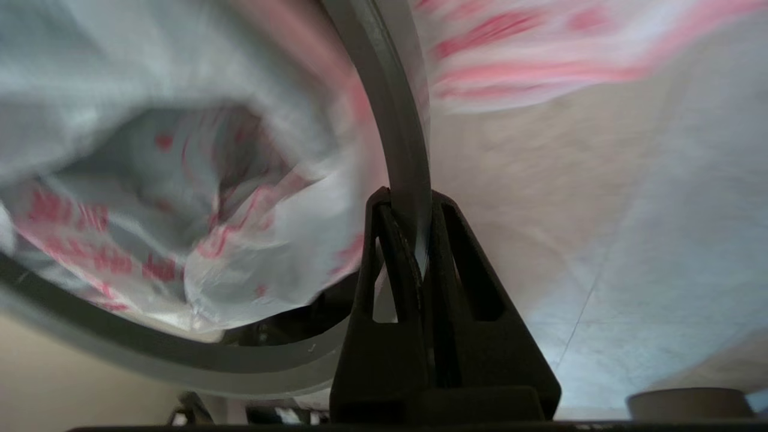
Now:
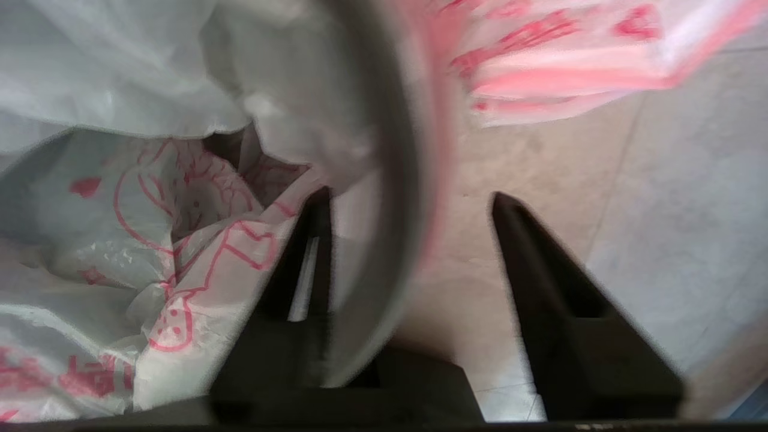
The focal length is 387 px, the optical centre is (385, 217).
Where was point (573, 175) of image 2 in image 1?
[603, 134]
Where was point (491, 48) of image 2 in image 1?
[458, 41]
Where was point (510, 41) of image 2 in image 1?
[475, 35]
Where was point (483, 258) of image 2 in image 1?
[511, 207]
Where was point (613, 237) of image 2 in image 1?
[652, 196]
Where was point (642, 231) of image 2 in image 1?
[688, 192]
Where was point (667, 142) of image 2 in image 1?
[718, 101]
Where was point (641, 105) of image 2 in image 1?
[683, 63]
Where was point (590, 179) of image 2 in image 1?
[623, 138]
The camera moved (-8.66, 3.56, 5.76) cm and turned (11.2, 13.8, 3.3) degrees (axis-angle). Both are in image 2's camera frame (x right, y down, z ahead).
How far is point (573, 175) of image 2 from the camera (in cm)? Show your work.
Same point in image 1: (603, 134)
Lens distortion: small
Corrected for the turn = (603, 134) rotated by (-11.2, -13.8, -3.3) degrees = (487, 207)
Parallax in x = 487 − 573 = -86 px
Pixels from centre = 487 − 385 = 102 px
Depth = (focal length × move right − pixels from centre × move ahead) ÷ parallax = (387 × (-8.66) − 102 × 5.76) ÷ (-86) = (-3351.42 − 587.52) ÷ (-86) = -3938.94 ÷ (-86) = 45.8 cm
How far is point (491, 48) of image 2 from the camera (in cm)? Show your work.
Same point in image 1: (458, 41)
Lens distortion: small
Corrected for the turn = (458, 41) rotated by (-11.2, -13.8, -3.3) degrees = (355, 127)
Parallax in x = 355 − 491 = -136 px
Pixels from centre = 355 − 385 = -30 px
Depth = (focal length × move right − pixels from centre × move ahead) ÷ parallax = (387 × (-8.66) − (-30) × 5.76) ÷ (-136) = (-3351.42 − (-172.8)) ÷ (-136) = -3178.62 ÷ (-136) = 23.4 cm
